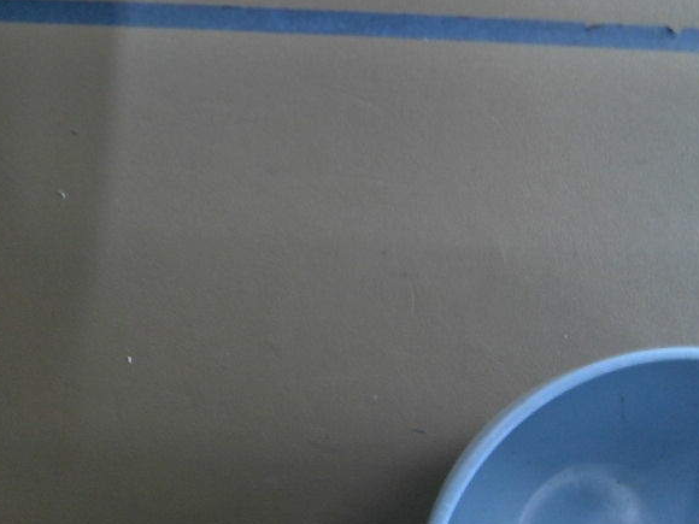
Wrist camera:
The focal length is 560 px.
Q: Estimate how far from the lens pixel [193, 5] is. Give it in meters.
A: The camera is 0.208 meters from pixel [193, 5].
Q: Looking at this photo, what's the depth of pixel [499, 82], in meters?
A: Roughly 0.203 meters from the viewpoint.
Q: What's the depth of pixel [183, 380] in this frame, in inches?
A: 7.5 inches.
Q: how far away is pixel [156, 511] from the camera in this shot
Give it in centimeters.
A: Maybe 18.4 centimeters.
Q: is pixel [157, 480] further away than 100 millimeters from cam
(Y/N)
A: Y
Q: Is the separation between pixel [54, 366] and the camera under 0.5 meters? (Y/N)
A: Y
